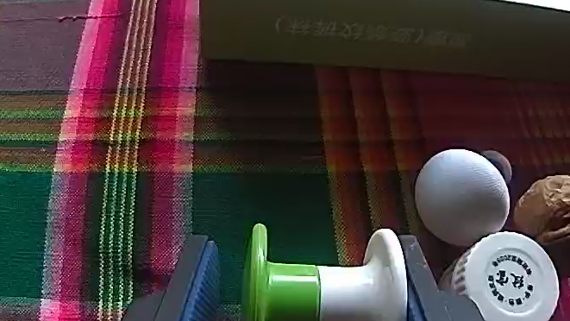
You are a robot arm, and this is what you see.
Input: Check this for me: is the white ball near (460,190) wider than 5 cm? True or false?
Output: false
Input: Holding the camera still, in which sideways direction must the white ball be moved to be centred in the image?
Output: left
